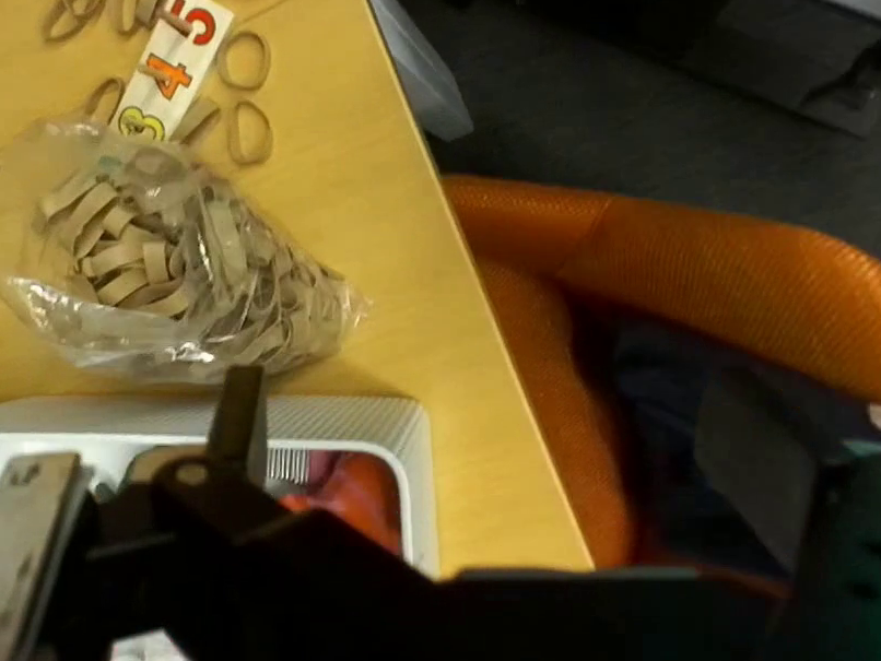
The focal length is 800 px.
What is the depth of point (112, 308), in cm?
43.7
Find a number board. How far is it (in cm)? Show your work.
Location: (177, 58)
Edge pixels: (143, 53), (204, 81)
Size in the image = sqrt((204 - 143)**2 + (81 - 53)**2) = 67 px
Physical size ~ 5.5 cm
Distance from the camera = focal length * physical size / size in the image = 800 * 5.5 / 67 = 65.7 cm
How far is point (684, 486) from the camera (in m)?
0.714
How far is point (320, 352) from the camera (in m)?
0.588
